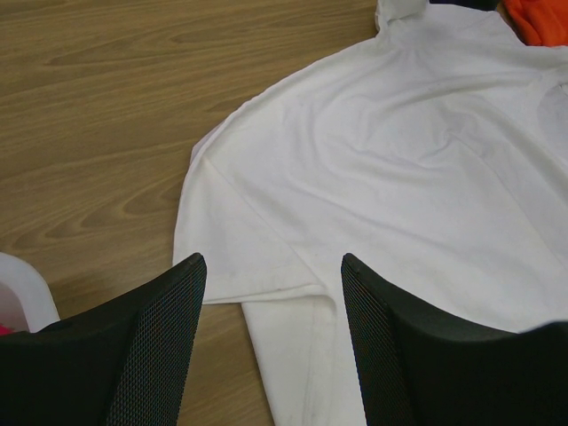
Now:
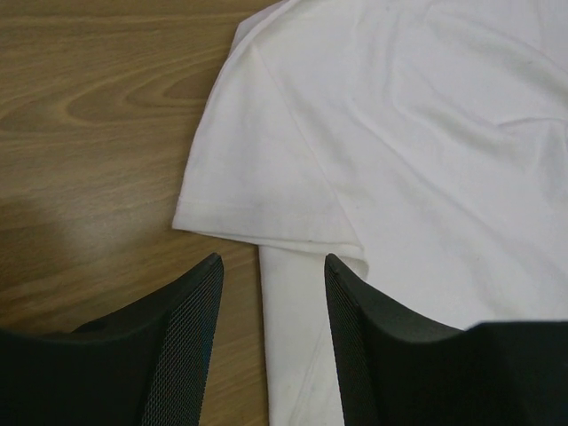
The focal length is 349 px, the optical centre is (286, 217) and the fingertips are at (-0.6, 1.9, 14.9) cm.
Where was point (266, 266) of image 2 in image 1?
[250, 317]
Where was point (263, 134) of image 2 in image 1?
[225, 219]
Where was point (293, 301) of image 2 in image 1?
[277, 341]
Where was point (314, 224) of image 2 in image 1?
[280, 275]
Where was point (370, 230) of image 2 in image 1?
[329, 272]
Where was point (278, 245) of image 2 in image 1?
[255, 299]
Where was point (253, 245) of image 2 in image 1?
[236, 303]
